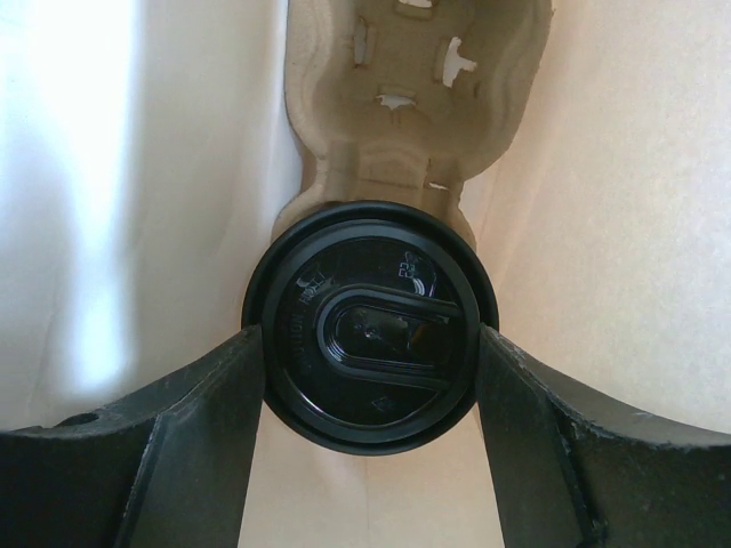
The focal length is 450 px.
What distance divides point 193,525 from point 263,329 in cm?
6.3

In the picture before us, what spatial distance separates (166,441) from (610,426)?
7.0 cm

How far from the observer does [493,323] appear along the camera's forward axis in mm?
138

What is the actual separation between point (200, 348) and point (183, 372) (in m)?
0.065

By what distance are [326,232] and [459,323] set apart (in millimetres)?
47

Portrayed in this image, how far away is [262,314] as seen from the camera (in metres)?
0.134

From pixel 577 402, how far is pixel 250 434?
0.084m

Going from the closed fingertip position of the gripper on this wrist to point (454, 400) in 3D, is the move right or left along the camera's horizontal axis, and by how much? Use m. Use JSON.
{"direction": "right", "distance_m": 0.025}

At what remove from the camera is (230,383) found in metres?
0.104

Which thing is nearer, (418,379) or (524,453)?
(524,453)

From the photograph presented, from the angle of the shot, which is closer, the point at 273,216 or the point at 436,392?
the point at 436,392

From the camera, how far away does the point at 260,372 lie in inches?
5.18

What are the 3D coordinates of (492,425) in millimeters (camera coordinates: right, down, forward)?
(32, 39, 120)

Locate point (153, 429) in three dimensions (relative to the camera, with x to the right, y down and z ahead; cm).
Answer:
(-3.4, 2.3, 6.9)

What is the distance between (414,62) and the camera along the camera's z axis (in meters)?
0.145

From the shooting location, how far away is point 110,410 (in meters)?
0.079

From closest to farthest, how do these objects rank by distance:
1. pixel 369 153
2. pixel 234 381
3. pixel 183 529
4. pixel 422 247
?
pixel 183 529 < pixel 234 381 < pixel 422 247 < pixel 369 153

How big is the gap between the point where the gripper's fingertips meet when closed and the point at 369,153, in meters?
0.061

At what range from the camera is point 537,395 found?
88 mm

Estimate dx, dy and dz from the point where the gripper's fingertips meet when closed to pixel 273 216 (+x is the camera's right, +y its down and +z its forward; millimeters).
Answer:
(-36, -42, 16)

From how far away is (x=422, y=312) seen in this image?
13.1 cm

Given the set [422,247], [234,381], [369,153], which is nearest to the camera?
[234,381]

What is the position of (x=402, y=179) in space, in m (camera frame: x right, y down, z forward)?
(0.010, -0.035, 0.154)

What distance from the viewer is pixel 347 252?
0.429ft

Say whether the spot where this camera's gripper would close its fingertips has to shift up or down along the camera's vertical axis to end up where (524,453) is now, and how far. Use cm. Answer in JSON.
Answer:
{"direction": "down", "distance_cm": 1.9}

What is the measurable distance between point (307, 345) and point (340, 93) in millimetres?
82
